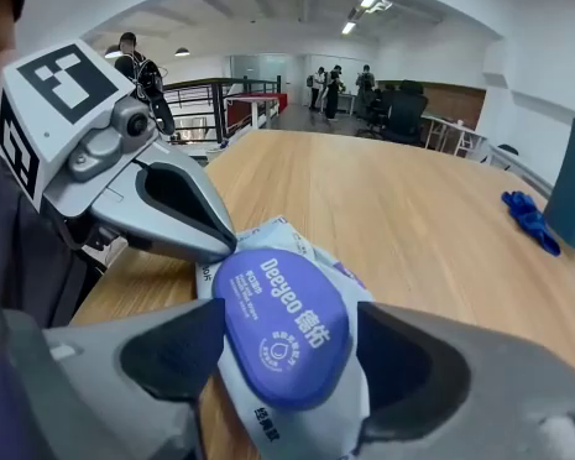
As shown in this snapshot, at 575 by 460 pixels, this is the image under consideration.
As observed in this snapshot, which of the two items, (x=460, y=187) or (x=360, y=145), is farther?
(x=360, y=145)

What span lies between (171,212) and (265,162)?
271 mm

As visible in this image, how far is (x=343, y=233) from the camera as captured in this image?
0.215m

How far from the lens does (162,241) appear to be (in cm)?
11.1

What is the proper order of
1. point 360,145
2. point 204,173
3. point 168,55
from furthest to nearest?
point 168,55
point 360,145
point 204,173

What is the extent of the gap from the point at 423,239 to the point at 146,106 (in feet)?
1.024

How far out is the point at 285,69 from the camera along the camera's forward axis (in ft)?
14.411

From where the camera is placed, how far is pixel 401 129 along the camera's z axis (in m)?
2.085

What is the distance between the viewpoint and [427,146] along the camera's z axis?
8.307 feet

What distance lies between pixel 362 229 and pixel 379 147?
0.391m

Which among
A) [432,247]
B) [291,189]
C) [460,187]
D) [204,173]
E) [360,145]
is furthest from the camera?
[360,145]

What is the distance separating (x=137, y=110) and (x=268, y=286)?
0.149m

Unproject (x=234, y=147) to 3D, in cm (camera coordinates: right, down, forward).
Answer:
(-13.2, -20.0, 42.1)

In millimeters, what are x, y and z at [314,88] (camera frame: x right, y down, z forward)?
(825, -4267, 4672)

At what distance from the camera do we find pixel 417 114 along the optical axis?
1.859 m

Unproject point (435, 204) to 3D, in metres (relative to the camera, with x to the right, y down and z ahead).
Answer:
(0.258, -0.038, 0.271)

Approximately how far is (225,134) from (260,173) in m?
2.107

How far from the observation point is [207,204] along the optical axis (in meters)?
0.143

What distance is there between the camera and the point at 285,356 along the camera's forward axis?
9.2 cm

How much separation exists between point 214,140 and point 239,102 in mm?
579

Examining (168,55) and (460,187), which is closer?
(460,187)

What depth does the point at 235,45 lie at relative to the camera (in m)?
3.734

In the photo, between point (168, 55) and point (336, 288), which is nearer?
point (336, 288)
